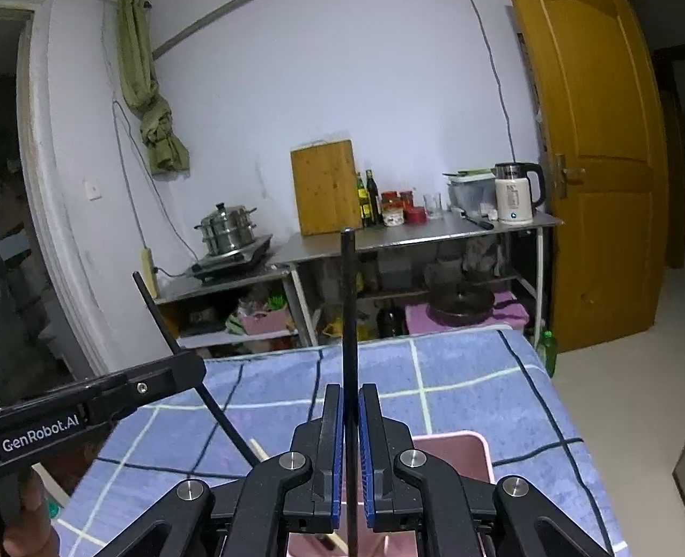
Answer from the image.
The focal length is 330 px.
Given pixel (522, 105) and pixel (209, 138), the farther one from the lens is pixel (209, 138).
In camera coordinates, pixel (294, 54) has a depth of 138 cm.
Pixel (382, 105) is at a depth of 144 cm.
The actual distance between pixel (294, 54) and pixel (249, 59) is close to 24 cm.
The 3D distance between pixel (382, 105) and pixel (522, 105) comes to 72 cm.
Seen from the camera, pixel (323, 245) lies at a depth of 137 cm.
